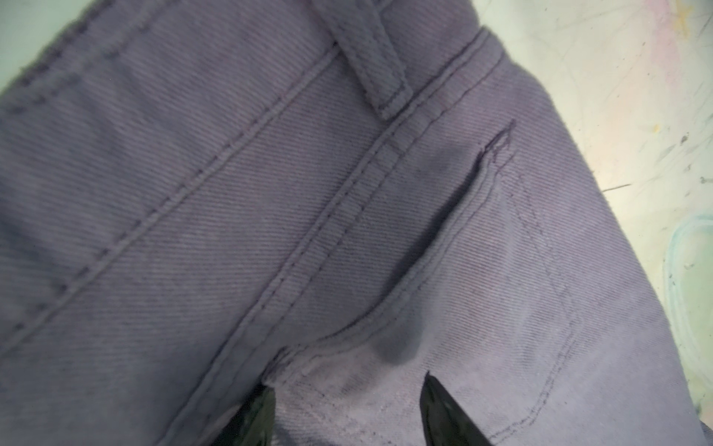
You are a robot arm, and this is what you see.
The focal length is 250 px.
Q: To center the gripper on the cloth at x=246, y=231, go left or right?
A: left
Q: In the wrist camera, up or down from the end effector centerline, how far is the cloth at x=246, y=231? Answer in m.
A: up: 0.05
